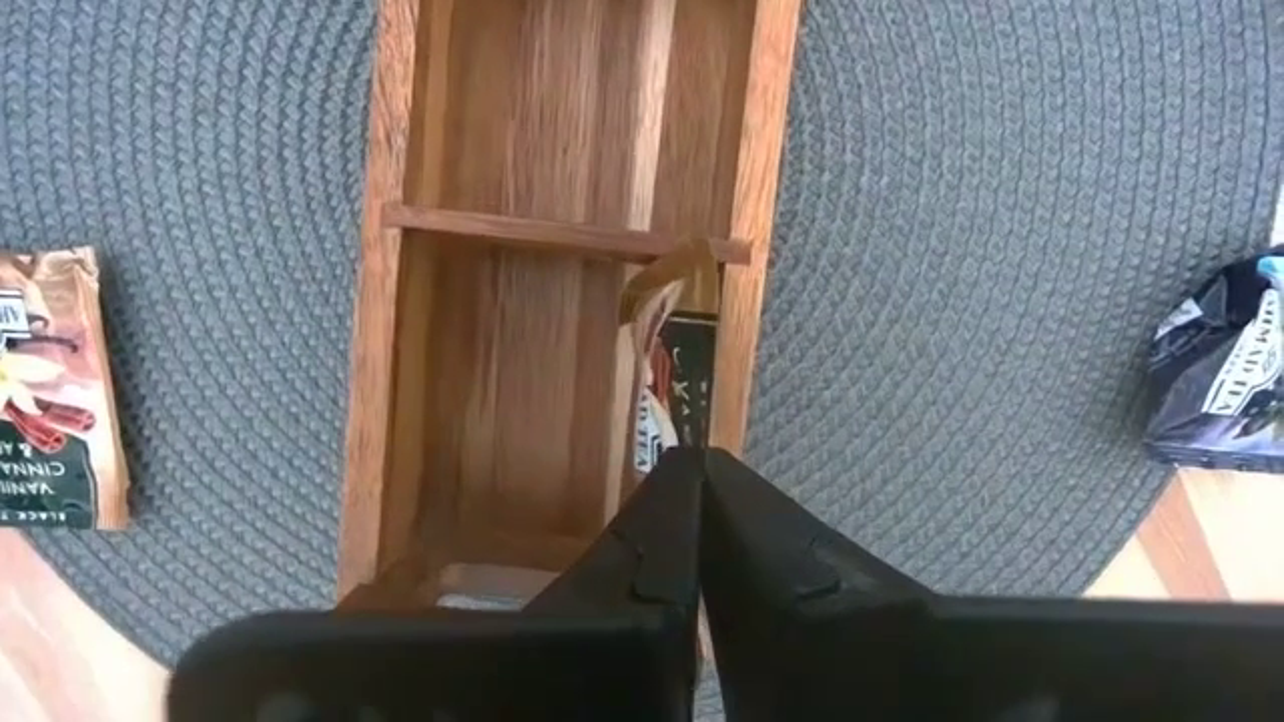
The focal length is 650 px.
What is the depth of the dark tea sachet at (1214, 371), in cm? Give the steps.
Actual span ≈ 4.9 cm
Edge pixels: (1214, 277), (1214, 466)
Apparent span = 466 - 277 = 189 px
Depth = focal length * actual span / apparent span = 650 * 4.9 / 189 = 16.9 cm
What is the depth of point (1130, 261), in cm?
17.3
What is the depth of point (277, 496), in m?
0.178
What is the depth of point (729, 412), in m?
0.126
